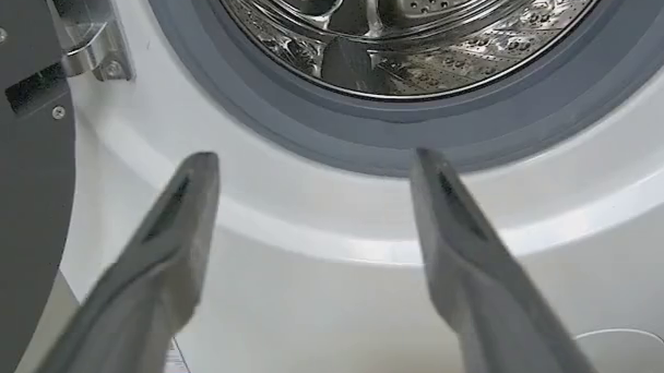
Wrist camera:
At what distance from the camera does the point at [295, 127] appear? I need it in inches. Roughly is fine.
15in
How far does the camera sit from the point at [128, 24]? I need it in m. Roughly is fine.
0.33m
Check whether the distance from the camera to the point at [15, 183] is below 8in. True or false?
False
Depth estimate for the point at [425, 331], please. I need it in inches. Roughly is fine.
20in
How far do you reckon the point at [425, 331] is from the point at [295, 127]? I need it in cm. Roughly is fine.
25cm
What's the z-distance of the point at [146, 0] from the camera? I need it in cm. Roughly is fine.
32cm
